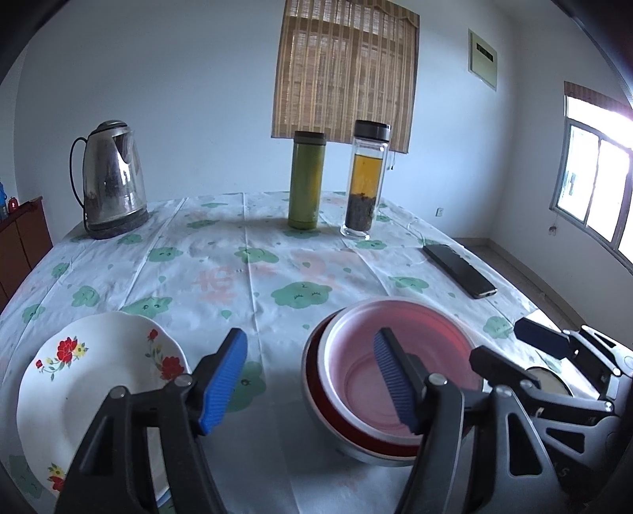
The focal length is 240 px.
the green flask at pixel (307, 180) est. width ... 5.7 cm
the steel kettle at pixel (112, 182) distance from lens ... 35.1 cm
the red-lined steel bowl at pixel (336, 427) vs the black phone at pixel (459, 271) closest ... the red-lined steel bowl
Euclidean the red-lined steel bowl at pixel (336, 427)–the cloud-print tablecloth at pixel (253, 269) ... 24.8 cm
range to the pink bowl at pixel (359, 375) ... 17.6 cm
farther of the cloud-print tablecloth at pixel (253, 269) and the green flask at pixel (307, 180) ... the green flask
